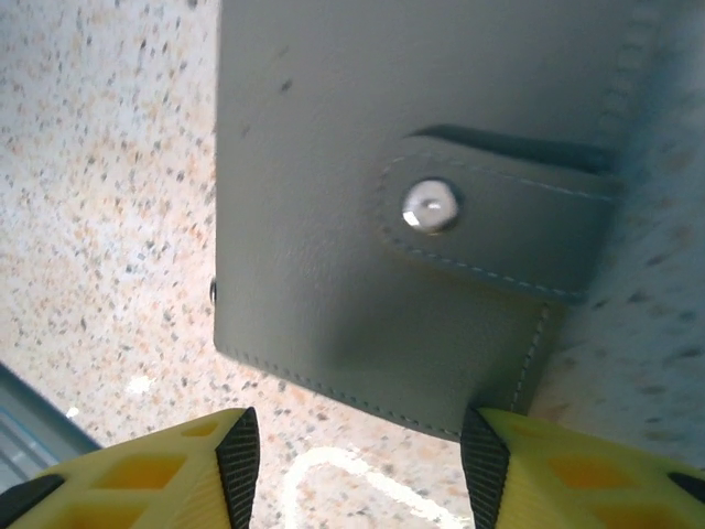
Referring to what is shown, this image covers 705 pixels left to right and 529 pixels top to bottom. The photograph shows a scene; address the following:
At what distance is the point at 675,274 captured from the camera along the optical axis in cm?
7.4

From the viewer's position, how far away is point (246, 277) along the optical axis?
0.105 meters

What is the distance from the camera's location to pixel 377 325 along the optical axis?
91 millimetres

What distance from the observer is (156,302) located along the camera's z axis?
15.1 cm

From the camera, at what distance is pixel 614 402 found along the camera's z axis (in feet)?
0.277

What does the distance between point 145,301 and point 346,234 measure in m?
0.101

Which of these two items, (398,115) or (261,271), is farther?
(261,271)

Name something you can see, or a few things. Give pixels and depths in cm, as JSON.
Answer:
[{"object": "grey card holder", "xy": [331, 198], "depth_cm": 8.7}, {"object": "rounded strap", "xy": [507, 237], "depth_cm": 7.2}]

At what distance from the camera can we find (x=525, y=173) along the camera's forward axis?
0.225 ft

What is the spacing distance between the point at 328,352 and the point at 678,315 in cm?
6.8

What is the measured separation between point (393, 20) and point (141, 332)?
0.458ft

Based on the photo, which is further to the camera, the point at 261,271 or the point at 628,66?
the point at 261,271

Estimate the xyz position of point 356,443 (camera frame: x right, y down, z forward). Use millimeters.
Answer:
(1, 49, 121)

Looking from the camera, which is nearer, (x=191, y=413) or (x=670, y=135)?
(x=670, y=135)

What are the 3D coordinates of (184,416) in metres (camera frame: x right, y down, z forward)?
(-0.064, 0.055, 0.161)

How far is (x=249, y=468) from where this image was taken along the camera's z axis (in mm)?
87

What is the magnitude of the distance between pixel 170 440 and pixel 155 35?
10.8 centimetres

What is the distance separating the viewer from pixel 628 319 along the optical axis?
7.9cm
